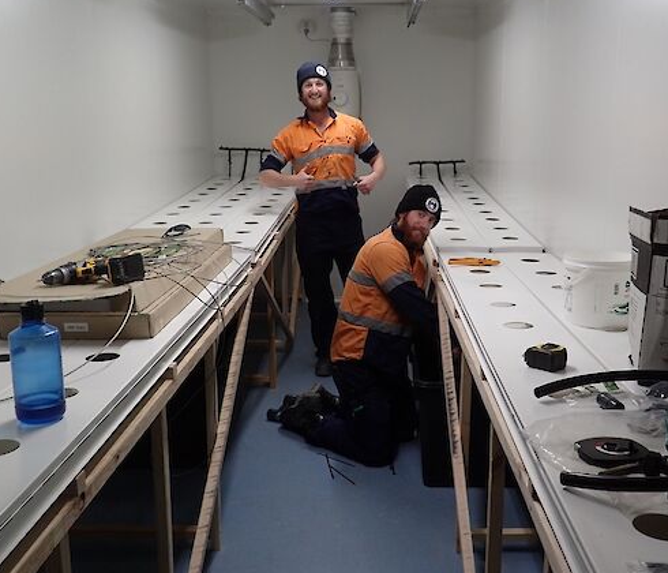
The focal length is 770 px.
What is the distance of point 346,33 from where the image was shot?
5278 millimetres

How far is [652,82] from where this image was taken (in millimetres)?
1975

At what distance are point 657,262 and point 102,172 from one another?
2.54 metres

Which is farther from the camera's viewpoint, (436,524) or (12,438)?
(436,524)

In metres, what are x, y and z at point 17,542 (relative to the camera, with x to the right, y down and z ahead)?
(-0.43, 0.35, 1.06)

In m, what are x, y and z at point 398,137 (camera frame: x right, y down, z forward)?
(0.47, -1.09, 5.60)

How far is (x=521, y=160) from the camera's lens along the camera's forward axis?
3.69 m

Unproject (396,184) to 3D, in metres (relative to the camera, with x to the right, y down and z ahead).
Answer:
(0.46, -0.75, 5.69)

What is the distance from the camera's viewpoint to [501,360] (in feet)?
5.61

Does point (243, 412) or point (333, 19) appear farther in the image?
point (333, 19)

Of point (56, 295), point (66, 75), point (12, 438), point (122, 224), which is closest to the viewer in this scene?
point (12, 438)

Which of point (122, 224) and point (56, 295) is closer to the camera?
point (56, 295)

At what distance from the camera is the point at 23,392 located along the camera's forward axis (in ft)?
4.51

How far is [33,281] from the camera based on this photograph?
2015mm

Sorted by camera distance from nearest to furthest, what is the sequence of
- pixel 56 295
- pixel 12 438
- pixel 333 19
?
1. pixel 12 438
2. pixel 56 295
3. pixel 333 19

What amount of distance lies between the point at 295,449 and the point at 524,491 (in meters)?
2.08

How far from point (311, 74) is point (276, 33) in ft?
6.05

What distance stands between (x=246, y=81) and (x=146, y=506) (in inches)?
141

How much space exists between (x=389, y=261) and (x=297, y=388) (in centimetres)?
123

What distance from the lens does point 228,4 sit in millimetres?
5248

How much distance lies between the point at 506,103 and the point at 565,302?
86.9 inches

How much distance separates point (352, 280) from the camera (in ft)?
10.3

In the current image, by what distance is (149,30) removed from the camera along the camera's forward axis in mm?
4070
